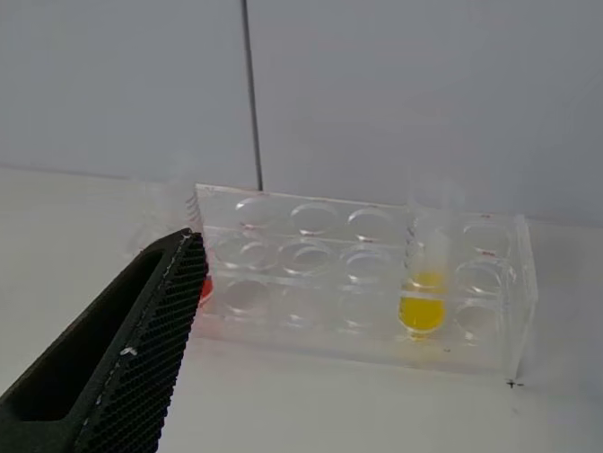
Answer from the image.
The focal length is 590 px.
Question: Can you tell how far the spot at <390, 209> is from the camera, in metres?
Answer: 0.377 metres

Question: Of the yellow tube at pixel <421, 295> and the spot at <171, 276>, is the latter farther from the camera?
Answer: Nope

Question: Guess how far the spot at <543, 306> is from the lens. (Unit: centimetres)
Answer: 40.0 centimetres

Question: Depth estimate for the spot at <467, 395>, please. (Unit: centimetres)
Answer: 34.4 centimetres

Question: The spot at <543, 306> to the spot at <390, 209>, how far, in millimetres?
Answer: 136 millimetres

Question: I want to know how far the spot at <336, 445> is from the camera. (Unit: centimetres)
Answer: 32.4 centimetres

